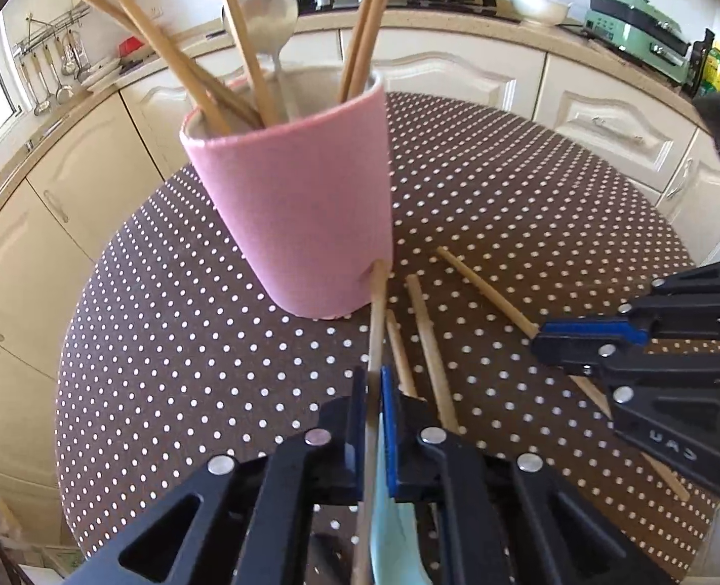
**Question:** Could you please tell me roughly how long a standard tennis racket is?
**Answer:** About 27 inches (69 cm)

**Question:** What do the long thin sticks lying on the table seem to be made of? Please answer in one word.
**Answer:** Wood

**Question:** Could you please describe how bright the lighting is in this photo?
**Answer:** Bright and well lit

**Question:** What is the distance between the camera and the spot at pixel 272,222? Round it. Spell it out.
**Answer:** Five inches

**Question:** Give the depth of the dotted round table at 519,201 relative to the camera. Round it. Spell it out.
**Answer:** Eight inches

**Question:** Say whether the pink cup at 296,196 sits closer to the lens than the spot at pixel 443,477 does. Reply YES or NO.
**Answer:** NO

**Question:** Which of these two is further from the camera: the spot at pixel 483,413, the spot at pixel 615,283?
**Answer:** The spot at pixel 615,283

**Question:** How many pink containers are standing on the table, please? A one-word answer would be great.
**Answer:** One

